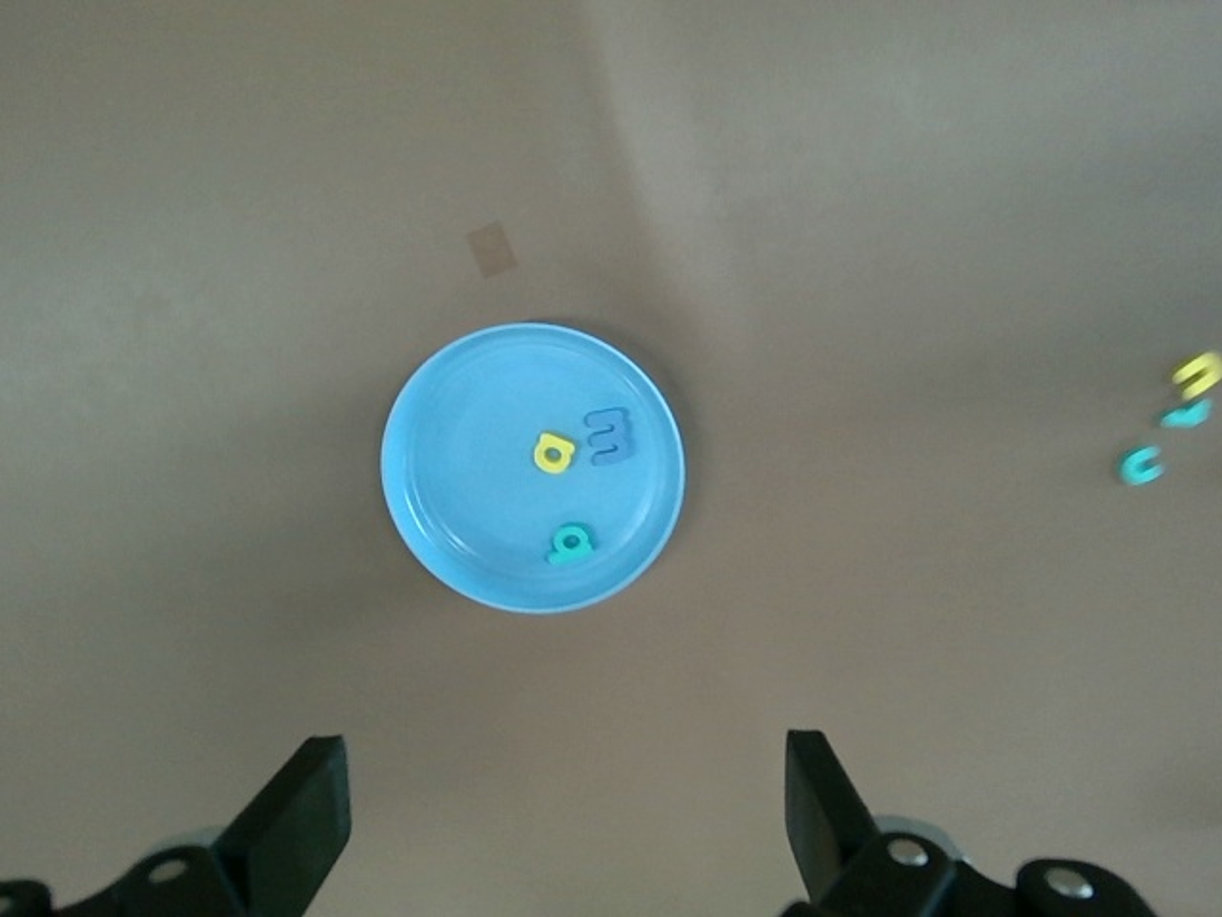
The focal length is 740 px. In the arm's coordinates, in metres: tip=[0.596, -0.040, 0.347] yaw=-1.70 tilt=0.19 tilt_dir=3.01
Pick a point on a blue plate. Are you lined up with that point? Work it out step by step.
Blue plate: at (531, 447)
Going straight down, the gripper lands at: (600, 417)
Gap right in the image: about -0.047 m
Gap up in the image: about -0.020 m
Image right, in the arm's axes = (cos(yaw), sin(yaw)) = (cos(-1.70), sin(-1.70)) = (-0.129, -0.992)
Image up, in the arm's axes = (-sin(yaw), cos(yaw)) = (0.992, -0.129)
Move = gap right * image right + gap up * image up = -0.047 * (-0.129, -0.992) + (-0.020) * (0.992, -0.129) = (-0.014, 0.049) m
Goal = tip + move = (0.596, -0.040) + (-0.014, 0.049) = (0.582, 0.009) m
Distance to move = sqrt((-0.014)^2 + 0.049^2) = 0.051 m
Lined up (within 0.02 m)? 0.051 >= 0.02, so no
